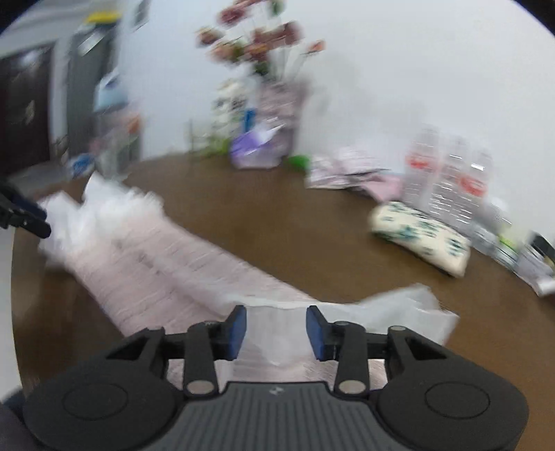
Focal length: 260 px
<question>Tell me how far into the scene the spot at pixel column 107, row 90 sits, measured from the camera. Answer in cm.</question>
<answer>~35 centimeters.</answer>
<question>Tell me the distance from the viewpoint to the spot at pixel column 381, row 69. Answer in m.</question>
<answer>~0.54 meters.</answer>
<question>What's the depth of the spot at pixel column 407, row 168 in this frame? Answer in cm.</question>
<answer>~58 centimeters.</answer>
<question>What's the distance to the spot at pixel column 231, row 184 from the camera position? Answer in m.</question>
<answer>~0.53 meters.</answer>
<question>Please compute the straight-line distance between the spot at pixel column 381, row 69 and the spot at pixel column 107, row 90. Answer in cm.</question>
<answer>~67 centimeters.</answer>
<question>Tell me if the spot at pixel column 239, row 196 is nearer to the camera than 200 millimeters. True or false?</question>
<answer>False.</answer>
